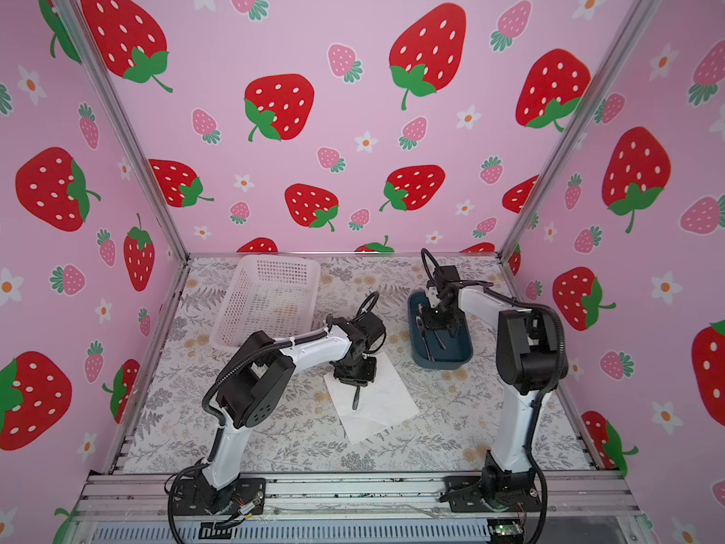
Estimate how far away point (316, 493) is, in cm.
76.8
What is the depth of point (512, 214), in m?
1.158
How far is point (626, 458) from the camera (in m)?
0.771
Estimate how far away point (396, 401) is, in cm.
89.6
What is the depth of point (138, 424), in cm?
86.7
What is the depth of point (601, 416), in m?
0.837
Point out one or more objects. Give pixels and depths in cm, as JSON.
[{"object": "right aluminium corner post", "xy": [550, 189], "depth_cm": 103.6}, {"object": "aluminium corner frame post", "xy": [179, 231], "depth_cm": 119.4}]
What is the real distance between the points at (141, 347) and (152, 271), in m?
0.239
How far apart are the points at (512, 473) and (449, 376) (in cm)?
31.8
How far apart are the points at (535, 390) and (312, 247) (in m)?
0.870
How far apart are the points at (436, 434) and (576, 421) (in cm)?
40.4
